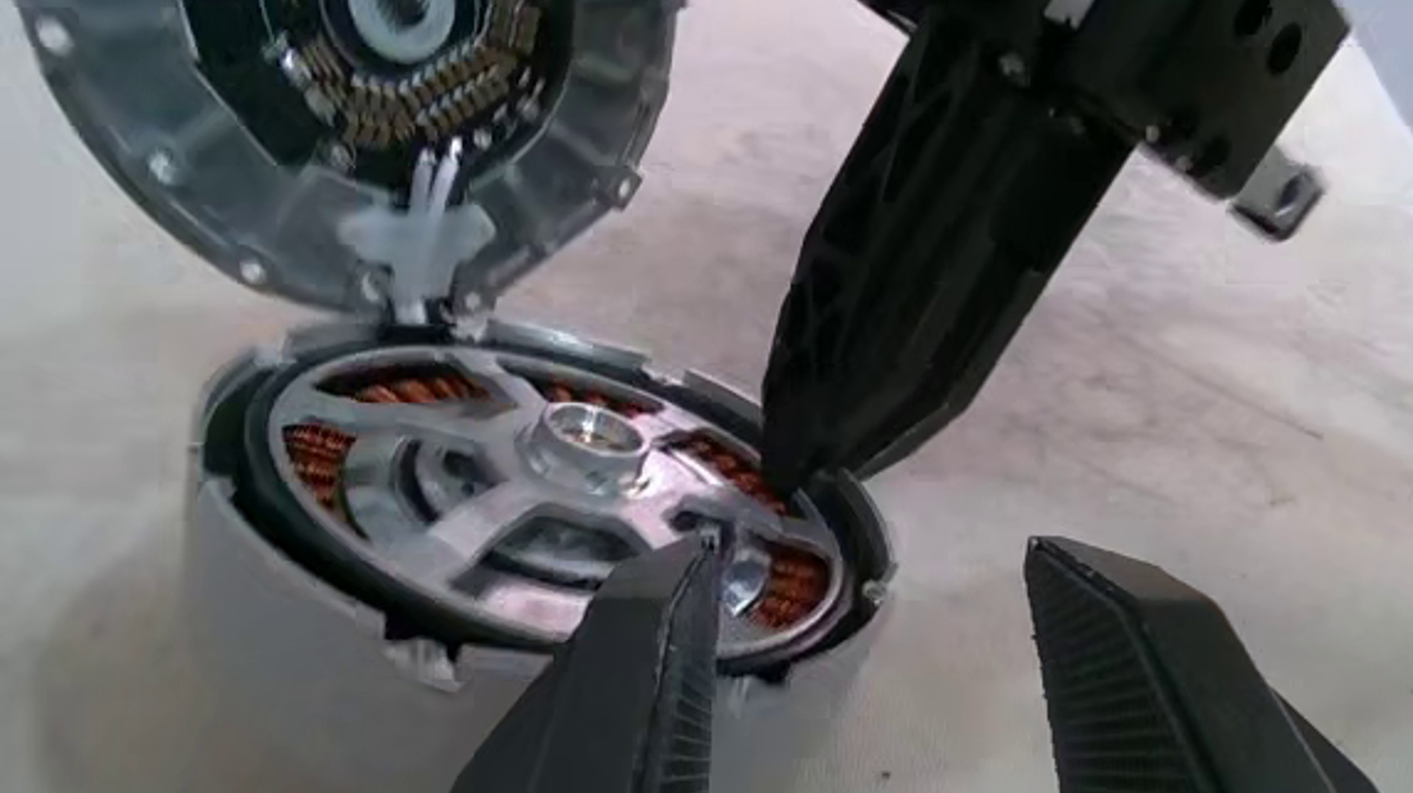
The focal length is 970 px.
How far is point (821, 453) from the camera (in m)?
0.149
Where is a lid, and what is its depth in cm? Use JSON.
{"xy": [376, 97], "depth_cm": 12.6}
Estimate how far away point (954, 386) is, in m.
0.143
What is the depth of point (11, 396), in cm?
17.6
